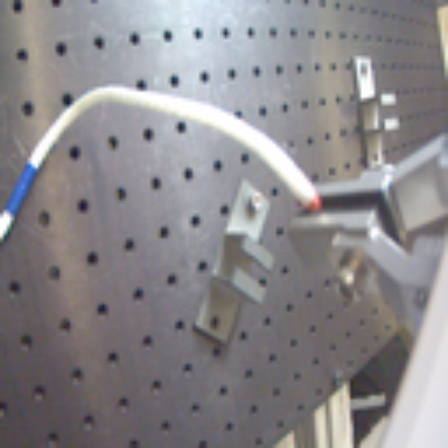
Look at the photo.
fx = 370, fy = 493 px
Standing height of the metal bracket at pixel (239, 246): 3 cm
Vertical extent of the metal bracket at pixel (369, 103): 3 cm
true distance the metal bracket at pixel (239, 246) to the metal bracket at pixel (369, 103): 21 cm
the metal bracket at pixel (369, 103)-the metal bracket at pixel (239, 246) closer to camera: the metal bracket at pixel (239, 246)
